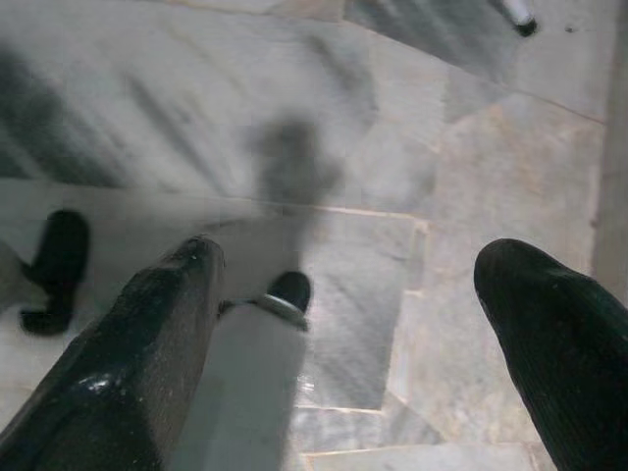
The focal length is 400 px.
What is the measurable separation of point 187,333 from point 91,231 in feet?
2.126

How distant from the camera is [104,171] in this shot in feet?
2.106

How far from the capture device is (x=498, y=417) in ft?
2.154

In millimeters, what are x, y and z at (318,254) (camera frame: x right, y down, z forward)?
(10, 39, 650)

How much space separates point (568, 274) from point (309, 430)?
64.0 centimetres

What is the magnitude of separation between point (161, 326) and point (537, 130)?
2.533 ft

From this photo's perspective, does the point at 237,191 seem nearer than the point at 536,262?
No

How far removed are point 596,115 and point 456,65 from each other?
26.0cm

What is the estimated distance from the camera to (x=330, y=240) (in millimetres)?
653

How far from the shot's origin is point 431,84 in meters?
0.679

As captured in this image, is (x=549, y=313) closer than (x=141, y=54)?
Yes

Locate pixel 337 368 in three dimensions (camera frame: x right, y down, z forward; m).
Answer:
(0.039, 0.219, 0.641)

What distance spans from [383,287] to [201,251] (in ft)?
1.929

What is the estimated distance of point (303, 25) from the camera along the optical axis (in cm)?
66.8

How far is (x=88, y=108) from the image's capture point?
0.646 meters

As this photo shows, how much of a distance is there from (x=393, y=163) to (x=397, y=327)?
0.267m

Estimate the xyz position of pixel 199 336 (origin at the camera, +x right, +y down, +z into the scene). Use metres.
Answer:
(-0.023, 0.021, 0.082)

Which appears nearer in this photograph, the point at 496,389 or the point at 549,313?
the point at 549,313

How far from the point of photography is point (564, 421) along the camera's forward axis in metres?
0.069

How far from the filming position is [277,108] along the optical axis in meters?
0.659

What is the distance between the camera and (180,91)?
65.3 centimetres
